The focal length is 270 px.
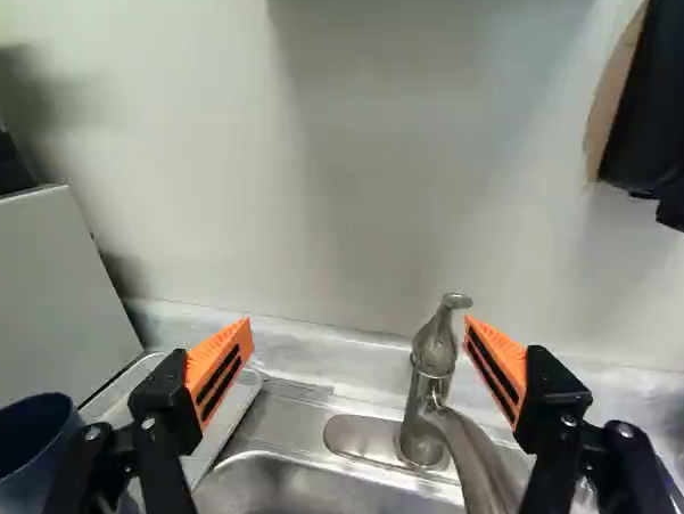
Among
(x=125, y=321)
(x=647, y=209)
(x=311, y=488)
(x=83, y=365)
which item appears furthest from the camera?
(x=125, y=321)

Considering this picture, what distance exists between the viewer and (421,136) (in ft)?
0.954

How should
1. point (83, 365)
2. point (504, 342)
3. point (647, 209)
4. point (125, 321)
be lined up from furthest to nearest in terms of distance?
point (125, 321), point (83, 365), point (647, 209), point (504, 342)

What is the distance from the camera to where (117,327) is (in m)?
0.440

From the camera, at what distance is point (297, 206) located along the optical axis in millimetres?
365

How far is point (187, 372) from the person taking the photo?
126 mm

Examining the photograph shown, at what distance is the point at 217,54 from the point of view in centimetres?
31.2

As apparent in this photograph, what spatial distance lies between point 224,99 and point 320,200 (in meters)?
0.160

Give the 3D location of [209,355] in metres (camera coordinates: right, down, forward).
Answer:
(-0.066, 0.049, 0.139)

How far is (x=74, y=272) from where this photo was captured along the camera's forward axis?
0.377 m

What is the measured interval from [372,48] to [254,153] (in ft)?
0.586

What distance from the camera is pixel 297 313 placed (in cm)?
44.5

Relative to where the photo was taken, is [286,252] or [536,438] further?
[286,252]

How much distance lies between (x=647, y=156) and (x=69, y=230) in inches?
24.82

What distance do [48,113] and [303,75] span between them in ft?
1.320

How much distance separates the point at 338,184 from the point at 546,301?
0.301m

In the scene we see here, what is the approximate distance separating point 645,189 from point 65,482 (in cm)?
39.0

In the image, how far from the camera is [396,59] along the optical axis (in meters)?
0.269

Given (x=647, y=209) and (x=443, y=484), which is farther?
(x=443, y=484)

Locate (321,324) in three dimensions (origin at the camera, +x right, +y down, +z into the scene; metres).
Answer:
(-0.033, 0.110, 0.441)

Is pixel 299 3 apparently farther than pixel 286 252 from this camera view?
No

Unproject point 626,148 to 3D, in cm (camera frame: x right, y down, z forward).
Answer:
(25.3, -9.7, 22.4)

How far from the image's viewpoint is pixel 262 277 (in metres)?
0.432
